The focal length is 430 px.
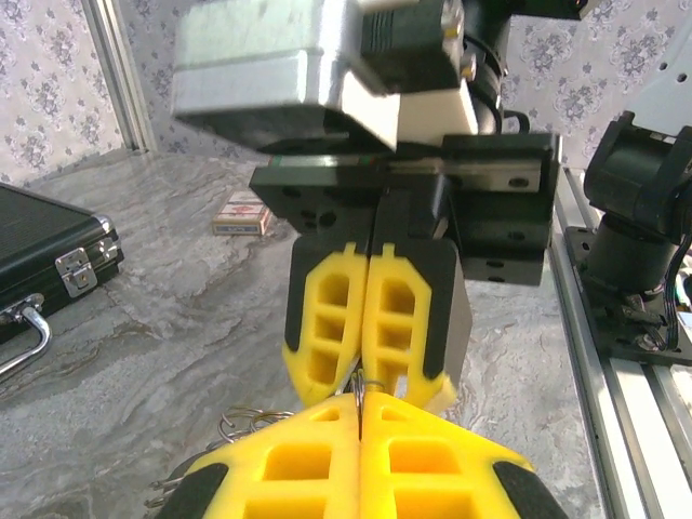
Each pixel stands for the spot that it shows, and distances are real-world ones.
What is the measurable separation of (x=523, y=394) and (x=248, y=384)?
0.650ft

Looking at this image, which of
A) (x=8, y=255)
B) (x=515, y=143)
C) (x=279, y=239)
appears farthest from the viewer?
(x=279, y=239)

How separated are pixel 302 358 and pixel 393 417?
5.7 cm

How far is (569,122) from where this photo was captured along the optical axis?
618 mm

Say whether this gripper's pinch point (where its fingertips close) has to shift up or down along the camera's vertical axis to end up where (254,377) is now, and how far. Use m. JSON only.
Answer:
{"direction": "down", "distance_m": 0.052}

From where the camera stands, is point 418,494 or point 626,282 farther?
point 626,282

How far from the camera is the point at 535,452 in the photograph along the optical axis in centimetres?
26.2

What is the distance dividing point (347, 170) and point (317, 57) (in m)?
0.063

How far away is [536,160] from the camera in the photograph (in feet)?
0.397

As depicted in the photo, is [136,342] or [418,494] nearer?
[418,494]

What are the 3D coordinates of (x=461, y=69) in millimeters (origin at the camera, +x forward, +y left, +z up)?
(90, -23, 41)

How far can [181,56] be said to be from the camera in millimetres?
89

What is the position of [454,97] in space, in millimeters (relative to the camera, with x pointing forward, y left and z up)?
(115, -28, 44)

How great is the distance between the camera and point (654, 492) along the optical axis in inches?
9.54

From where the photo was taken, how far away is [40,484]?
0.247 metres

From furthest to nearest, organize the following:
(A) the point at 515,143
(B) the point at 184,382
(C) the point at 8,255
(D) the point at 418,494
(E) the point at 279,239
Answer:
(E) the point at 279,239
(C) the point at 8,255
(B) the point at 184,382
(A) the point at 515,143
(D) the point at 418,494

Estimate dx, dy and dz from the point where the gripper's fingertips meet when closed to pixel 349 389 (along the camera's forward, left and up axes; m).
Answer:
(0.034, 0.002, -0.004)

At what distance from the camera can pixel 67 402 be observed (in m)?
0.296

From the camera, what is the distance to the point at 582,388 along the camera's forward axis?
0.998 feet

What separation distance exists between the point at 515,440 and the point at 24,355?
36.2cm

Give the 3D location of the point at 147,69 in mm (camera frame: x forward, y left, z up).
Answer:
(753, 365, 341)

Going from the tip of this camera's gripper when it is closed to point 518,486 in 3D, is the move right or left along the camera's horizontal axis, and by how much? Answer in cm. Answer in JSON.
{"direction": "right", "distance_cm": 2.2}

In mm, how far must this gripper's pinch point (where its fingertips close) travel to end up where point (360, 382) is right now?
31

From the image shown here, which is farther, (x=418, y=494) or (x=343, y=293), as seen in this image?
(x=343, y=293)

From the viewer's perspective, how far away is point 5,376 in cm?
31.3

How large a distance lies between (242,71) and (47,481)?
0.285m

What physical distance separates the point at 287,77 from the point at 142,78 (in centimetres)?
83.4
